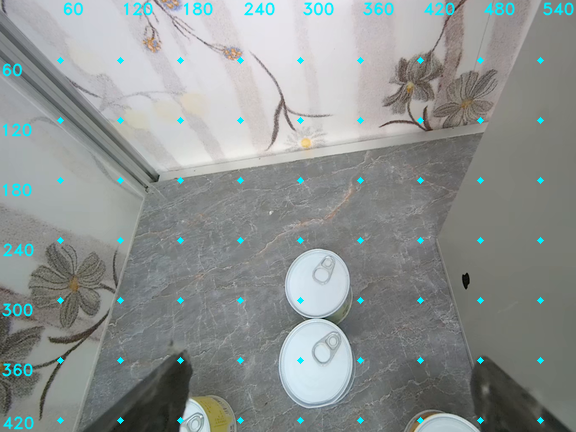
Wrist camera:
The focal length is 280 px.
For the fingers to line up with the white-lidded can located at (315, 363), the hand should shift 10 mm left.
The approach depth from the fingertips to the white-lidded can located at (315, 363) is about 127 mm.
